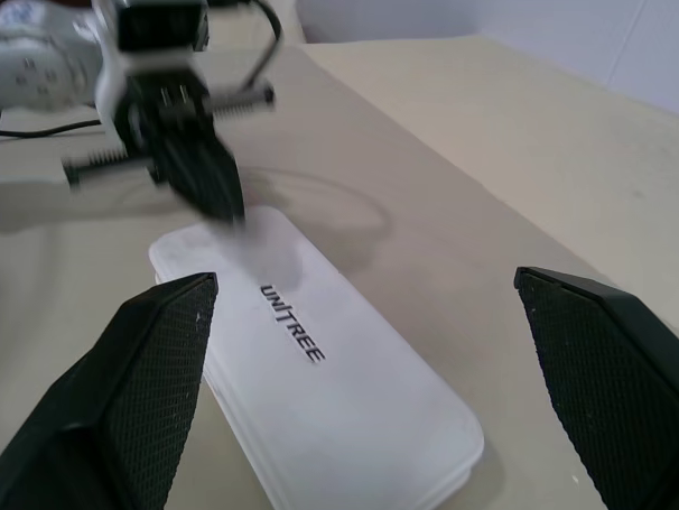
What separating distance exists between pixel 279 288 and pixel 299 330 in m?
0.035

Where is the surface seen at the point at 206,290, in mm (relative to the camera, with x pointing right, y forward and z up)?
(-30, 98, -8)

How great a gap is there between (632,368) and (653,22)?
29.41 inches

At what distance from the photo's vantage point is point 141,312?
7.2 centimetres

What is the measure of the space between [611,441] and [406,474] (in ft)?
0.477

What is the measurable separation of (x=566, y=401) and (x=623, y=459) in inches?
0.62

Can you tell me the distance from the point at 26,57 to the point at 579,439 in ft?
1.136

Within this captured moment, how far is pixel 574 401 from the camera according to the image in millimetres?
79

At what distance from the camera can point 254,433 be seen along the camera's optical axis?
0.208 meters

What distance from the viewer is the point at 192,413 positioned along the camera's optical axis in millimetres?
84

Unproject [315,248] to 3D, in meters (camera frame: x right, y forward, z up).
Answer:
(-0.017, 0.307, 0.005)

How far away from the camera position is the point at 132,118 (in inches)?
9.16

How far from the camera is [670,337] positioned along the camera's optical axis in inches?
2.61

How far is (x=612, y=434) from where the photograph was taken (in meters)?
0.069

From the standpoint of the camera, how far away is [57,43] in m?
0.273

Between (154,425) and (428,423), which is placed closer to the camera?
(154,425)

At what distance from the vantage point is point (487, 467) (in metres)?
0.198

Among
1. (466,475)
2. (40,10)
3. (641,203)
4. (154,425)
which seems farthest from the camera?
(641,203)

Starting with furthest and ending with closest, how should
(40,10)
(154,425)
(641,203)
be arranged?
(641,203) > (40,10) > (154,425)

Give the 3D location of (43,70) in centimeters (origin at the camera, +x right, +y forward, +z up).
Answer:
(-19.1, 27.7, 11.9)

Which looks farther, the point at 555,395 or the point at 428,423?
the point at 428,423

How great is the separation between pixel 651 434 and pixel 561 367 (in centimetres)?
2.3

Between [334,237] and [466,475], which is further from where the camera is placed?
[334,237]
